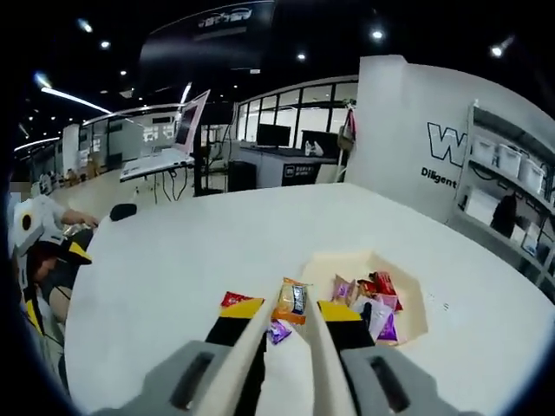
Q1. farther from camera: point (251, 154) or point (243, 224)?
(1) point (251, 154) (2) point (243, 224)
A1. (1)

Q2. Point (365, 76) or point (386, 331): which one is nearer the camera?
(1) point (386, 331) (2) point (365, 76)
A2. (1)

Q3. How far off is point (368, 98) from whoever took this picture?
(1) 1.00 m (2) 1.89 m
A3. (2)

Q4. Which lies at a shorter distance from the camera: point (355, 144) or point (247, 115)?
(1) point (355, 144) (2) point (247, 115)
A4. (1)

